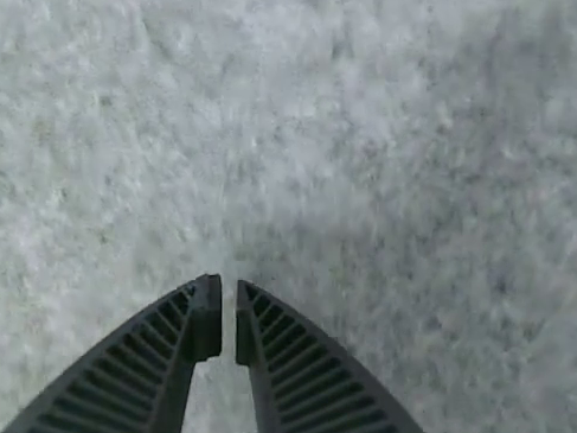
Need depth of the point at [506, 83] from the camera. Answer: 0.158 m
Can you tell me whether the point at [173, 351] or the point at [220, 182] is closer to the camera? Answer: the point at [173, 351]
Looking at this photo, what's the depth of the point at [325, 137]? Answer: 0.156 m
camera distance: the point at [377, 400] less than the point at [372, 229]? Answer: yes
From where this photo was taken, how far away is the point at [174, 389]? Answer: 0.099 m
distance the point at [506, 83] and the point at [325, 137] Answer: 0.055 m
